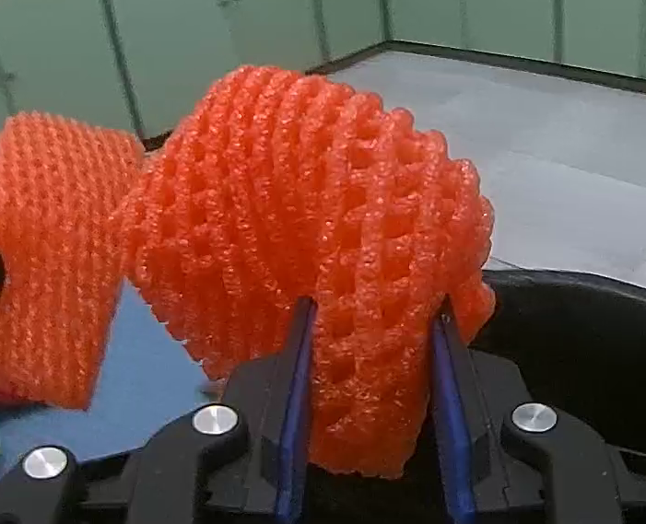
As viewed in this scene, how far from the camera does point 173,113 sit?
6.688ft

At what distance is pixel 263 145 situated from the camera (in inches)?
5.16

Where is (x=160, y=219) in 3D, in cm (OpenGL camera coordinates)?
(-4.1, 1.0, -14.0)

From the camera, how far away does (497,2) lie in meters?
2.09

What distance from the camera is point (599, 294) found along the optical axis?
35.8cm

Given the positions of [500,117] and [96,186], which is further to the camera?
[500,117]

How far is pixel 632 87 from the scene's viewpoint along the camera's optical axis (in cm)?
184.8

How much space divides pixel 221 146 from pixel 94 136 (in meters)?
0.12

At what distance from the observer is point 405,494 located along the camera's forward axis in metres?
0.43

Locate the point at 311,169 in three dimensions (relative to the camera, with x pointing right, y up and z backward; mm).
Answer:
(-2, 20, -123)

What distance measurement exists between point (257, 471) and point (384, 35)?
9.210ft

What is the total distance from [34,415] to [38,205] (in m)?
0.26

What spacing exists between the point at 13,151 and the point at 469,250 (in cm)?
17.9

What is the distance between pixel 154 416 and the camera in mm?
364

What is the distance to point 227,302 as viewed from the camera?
134 millimetres

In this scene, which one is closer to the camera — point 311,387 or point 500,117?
point 311,387

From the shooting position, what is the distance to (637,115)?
66.95 inches

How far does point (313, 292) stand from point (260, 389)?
0.03 meters

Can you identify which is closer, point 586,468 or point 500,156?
point 586,468

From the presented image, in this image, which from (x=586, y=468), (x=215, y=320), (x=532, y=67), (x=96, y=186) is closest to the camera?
(x=586, y=468)

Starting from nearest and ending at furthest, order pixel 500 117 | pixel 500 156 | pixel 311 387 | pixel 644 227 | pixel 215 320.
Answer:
pixel 311 387 → pixel 215 320 → pixel 644 227 → pixel 500 156 → pixel 500 117

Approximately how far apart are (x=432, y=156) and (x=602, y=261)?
1.21m

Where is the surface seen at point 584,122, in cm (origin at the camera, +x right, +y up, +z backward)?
(87.9, 44.9, -171.8)
